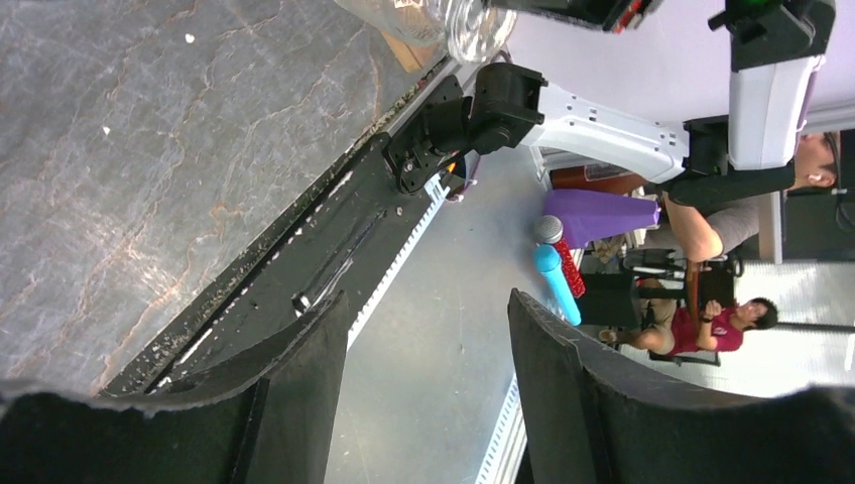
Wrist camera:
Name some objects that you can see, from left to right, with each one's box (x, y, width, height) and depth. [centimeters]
wooden block: [381, 32, 58, 41]; 53.5 cm
blue microphone: [534, 244, 48, 82]; 78.9 cm
red microphone: [534, 215, 52, 82]; 80.3 cm
purple box: [543, 190, 116, 58]; 82.1 cm
black office chair: [642, 308, 79, 59]; 383.8 cm

